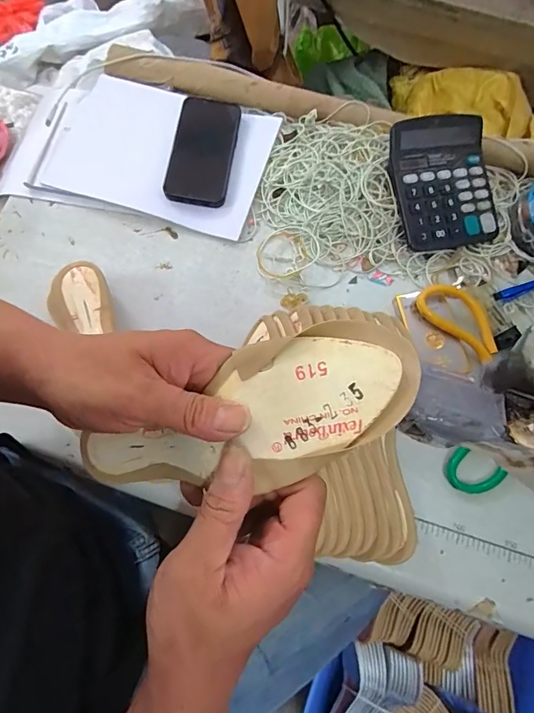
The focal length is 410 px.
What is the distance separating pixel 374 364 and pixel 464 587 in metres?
0.30

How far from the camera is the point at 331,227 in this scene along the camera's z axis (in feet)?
1.58

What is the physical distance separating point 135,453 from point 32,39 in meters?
0.87

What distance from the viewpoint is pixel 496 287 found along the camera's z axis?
474 mm

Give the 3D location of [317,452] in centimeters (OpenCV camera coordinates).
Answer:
(2.8, 5.3, 22.7)

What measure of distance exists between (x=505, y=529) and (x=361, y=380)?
294 millimetres

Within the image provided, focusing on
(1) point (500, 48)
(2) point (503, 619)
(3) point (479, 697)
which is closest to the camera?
(2) point (503, 619)

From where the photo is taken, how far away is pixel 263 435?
0.23 m

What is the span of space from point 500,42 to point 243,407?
928mm

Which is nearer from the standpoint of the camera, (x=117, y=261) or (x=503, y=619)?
(x=503, y=619)

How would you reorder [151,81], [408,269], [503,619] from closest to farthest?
[503,619] < [408,269] < [151,81]

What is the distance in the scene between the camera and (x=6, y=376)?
0.758ft

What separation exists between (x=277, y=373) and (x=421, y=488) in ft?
0.85

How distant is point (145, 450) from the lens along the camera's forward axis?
291mm

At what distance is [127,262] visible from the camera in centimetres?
48.5

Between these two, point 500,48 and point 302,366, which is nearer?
point 302,366

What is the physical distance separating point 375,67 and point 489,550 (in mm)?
992

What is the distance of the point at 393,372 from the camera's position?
0.739 ft

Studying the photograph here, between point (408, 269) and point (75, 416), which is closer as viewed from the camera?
point (75, 416)

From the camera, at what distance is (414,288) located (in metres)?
0.48

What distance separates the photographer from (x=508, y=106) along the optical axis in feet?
2.58

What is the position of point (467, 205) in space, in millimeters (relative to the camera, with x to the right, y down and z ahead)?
(230, -173, 470)

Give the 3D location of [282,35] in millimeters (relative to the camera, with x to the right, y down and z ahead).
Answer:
(32, -654, 835)
